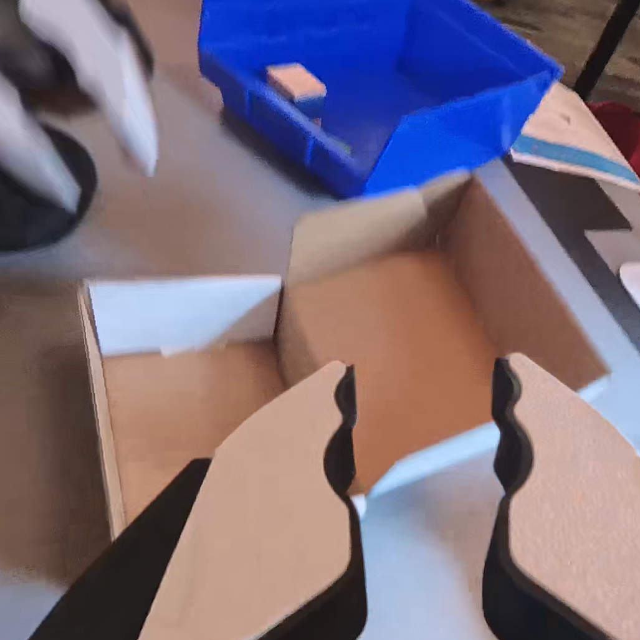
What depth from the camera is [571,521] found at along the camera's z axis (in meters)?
0.068

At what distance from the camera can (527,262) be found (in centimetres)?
24.6

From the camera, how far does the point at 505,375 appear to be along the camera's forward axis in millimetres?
112

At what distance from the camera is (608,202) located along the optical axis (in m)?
0.591

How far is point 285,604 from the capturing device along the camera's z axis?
64mm

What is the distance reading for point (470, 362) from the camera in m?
0.266

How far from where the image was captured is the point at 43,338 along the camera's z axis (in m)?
0.338

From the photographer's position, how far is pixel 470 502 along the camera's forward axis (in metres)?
0.295
